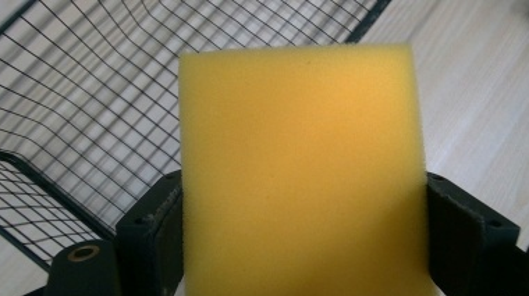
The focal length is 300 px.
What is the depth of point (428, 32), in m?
0.25
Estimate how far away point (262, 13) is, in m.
0.25
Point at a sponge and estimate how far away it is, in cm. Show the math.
Position in the image: (301, 188)
Edge pixels: (184, 195), (425, 188)
Apparent size = sqrt((425 - 184)**2 + (195 - 188)**2) = 241 px
Actual size ~ 6.5 cm
Distance from the camera = focal length * actual size / apparent size = 300 * 6.5 / 241 = 8.1 cm
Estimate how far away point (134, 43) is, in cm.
23.6
